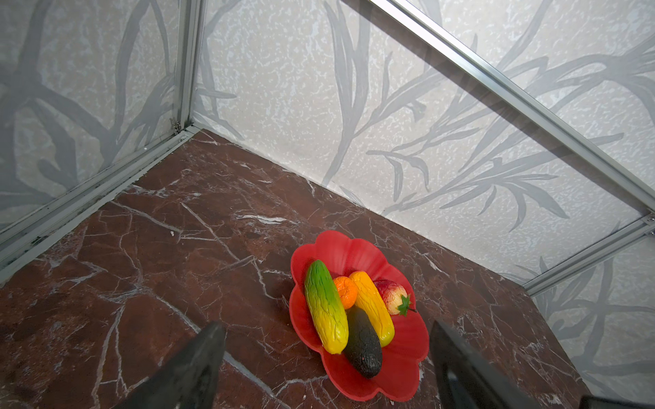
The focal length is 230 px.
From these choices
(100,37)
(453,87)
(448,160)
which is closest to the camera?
(100,37)

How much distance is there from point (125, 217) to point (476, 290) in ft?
2.635

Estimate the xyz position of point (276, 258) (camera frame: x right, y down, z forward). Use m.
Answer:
(-0.088, 0.090, 0.408)

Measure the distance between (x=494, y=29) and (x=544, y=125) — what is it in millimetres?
220

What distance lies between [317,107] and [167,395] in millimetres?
557

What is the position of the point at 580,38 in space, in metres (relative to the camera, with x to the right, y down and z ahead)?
(0.486, -0.295, 0.438)

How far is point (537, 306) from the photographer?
787 mm

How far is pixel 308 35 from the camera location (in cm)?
47.4

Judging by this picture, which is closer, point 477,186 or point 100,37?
point 100,37

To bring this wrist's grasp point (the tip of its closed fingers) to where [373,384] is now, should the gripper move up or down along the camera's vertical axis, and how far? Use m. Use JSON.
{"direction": "down", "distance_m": 0.171}

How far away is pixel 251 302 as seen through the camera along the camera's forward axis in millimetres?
338

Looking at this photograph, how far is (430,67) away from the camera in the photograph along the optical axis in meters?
0.488

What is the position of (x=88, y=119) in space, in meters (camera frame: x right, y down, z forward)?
(-0.368, -0.122, 0.355)

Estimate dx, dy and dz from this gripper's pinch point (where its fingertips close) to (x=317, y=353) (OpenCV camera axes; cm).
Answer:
(-1.2, 15.3, 23.9)

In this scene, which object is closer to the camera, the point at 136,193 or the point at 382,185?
the point at 136,193

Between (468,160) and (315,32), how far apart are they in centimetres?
46.6

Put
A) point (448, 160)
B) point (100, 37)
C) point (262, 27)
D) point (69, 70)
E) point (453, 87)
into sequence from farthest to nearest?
point (448, 160)
point (453, 87)
point (262, 27)
point (100, 37)
point (69, 70)

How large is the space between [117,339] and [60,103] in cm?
30.1

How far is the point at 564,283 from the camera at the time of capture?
0.745 metres

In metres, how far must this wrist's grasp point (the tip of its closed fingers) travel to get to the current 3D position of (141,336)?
0.278

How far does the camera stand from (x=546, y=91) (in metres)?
0.490

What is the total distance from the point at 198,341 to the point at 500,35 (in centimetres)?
63.4

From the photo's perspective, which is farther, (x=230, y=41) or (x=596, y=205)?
(x=596, y=205)

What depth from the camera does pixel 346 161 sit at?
62.3 centimetres

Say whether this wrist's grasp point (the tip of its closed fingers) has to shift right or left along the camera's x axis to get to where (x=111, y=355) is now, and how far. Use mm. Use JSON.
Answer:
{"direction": "left", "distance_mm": 222}

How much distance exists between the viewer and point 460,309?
55.1 centimetres

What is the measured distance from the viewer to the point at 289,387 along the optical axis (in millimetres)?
290
